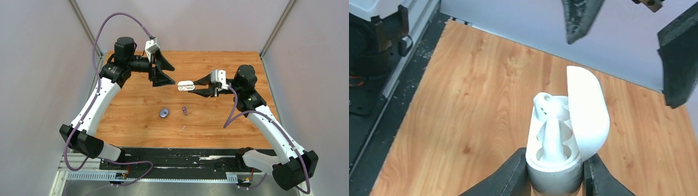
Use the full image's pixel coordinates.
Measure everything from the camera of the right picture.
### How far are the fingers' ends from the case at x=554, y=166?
3.5 cm.

